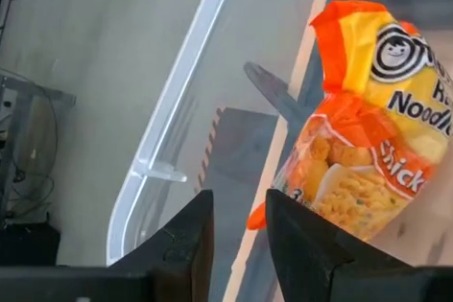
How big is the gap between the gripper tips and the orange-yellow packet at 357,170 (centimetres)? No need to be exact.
About 6 centimetres straight-line.
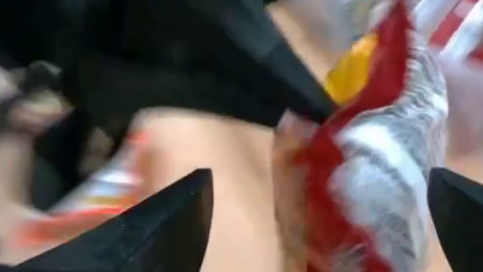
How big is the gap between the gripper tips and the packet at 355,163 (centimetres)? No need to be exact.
About 1 centimetre straight-line.
